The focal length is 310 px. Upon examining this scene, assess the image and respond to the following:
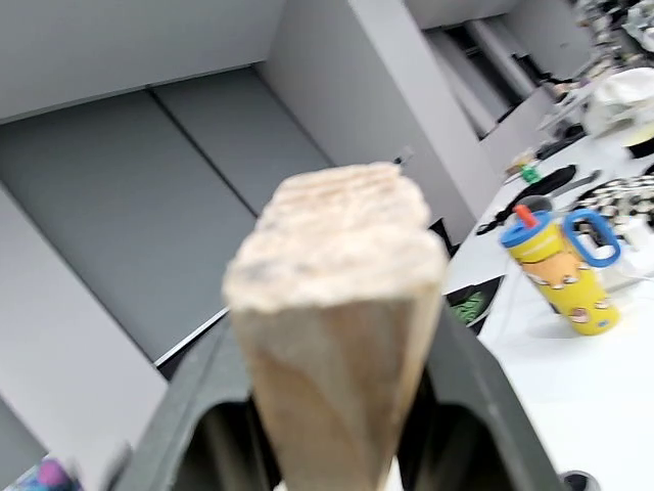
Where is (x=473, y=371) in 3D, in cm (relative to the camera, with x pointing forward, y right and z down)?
(5.9, 2.7, 2.1)

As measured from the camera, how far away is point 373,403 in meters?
0.057

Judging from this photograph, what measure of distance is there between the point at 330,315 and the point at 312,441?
0.031 meters

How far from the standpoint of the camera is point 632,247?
1.781ft

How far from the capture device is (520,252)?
1.625 ft

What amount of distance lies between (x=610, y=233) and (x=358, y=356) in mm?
571

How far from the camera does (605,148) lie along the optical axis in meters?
1.157

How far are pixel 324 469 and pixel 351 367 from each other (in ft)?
0.093

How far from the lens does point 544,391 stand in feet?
1.562

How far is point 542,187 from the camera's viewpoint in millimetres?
1166

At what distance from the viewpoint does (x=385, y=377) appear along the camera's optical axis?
55 millimetres

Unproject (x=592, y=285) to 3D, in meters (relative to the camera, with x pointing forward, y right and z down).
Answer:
(0.477, 0.398, 0.040)

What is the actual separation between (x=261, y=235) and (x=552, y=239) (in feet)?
1.762

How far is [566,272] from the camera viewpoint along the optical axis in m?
0.477

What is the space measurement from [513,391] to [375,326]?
0.032 metres

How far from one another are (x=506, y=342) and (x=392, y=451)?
0.691 m

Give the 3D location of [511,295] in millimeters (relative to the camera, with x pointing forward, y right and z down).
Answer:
(791, 453, 89)

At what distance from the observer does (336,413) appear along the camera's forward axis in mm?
59
